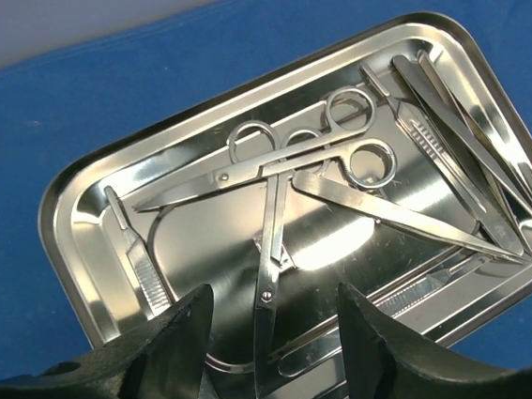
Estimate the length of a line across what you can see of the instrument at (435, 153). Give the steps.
Actual span ≈ 13.3 cm
Edge pixels: (364, 65), (518, 254)
Apparent span = sqrt((518 - 364)^2 + (254 - 65)^2) = 244 px
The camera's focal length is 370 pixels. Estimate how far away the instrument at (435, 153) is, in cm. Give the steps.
Depth = focal length * actual span / apparent span = 370 * 13.3 / 244 = 20.2 cm
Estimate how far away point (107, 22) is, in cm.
19.4
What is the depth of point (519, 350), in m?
0.192
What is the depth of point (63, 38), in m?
0.191
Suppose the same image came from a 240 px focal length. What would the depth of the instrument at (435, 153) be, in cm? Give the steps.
Depth = focal length * actual span / apparent span = 240 * 13.3 / 244 = 13.1 cm
